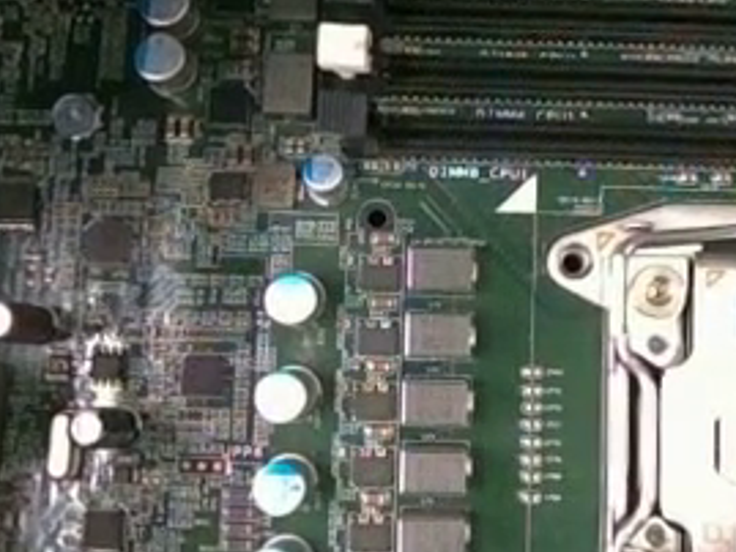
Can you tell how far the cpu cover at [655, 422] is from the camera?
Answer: 0.165 meters
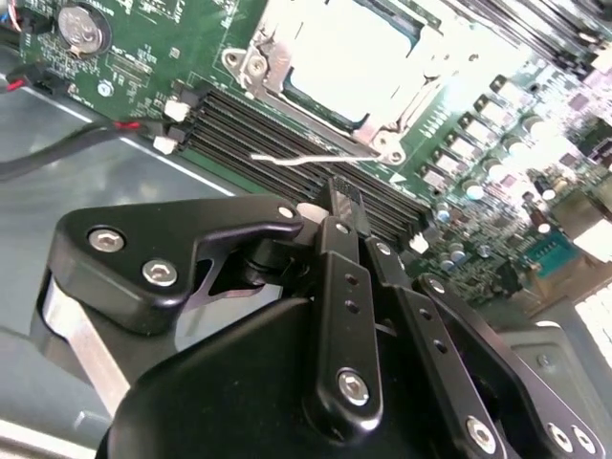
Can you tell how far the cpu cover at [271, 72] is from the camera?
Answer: 0.173 meters
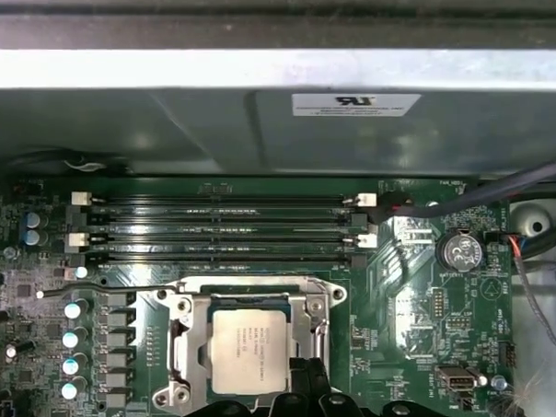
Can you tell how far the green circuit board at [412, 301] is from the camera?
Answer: 0.195 meters
